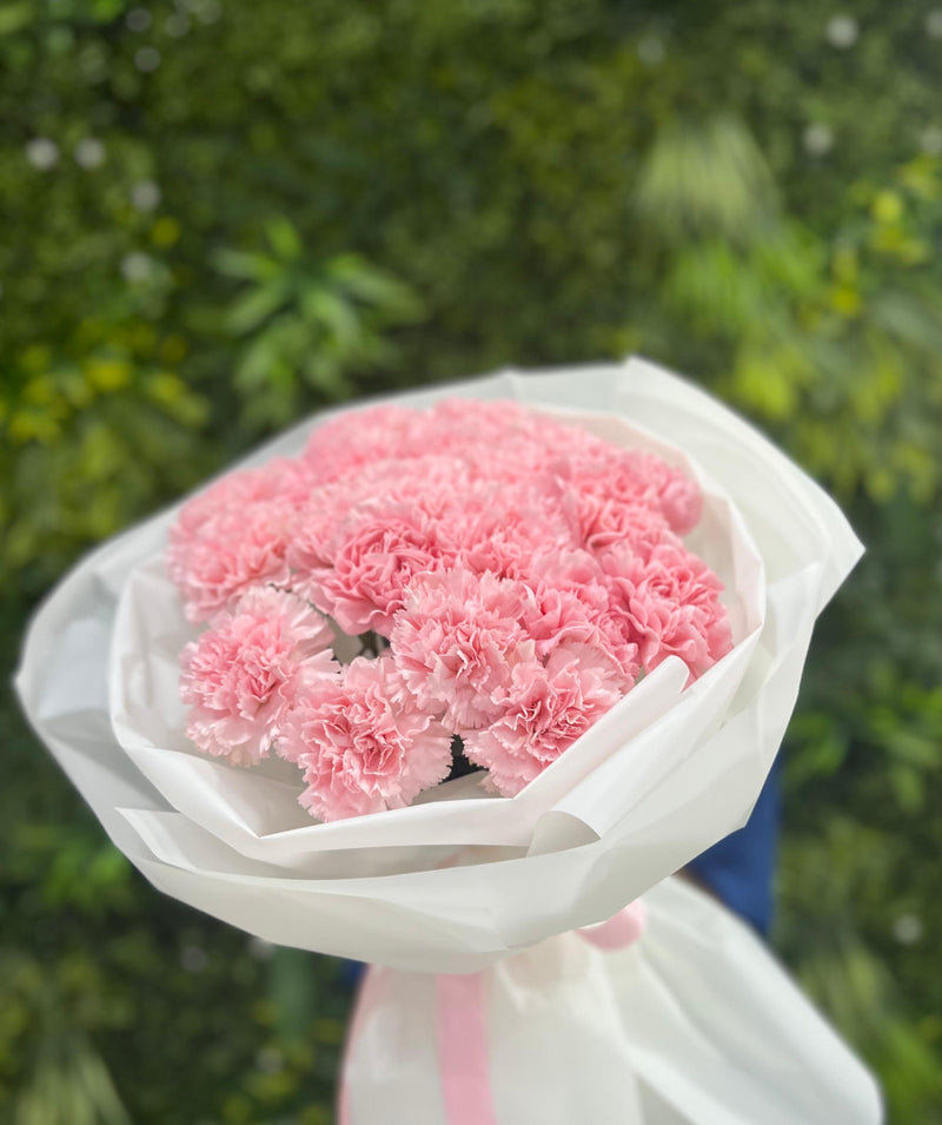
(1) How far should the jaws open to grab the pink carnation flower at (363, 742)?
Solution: 6.5 centimetres
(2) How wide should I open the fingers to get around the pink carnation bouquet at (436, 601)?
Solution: 20.8 centimetres
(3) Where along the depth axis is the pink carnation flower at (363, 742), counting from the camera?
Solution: 53.6 centimetres
